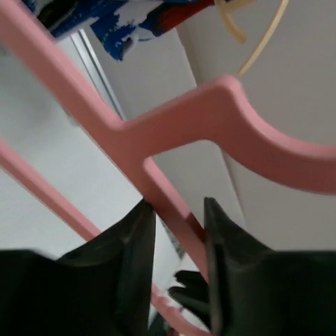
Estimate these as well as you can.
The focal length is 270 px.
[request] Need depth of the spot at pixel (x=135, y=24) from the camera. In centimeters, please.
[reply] 30.0 cm.
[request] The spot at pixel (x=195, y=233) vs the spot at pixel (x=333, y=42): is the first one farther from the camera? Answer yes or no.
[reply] No.
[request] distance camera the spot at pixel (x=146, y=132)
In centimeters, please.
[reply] 9.9 cm.
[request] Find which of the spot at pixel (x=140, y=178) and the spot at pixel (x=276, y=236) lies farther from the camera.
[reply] The spot at pixel (x=276, y=236).
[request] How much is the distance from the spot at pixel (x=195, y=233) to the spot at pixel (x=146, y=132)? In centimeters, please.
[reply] 5.6 cm.
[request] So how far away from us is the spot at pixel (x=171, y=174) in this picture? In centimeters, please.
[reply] 65.8 cm.
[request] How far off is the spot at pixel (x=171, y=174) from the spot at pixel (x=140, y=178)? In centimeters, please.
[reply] 54.1 cm.
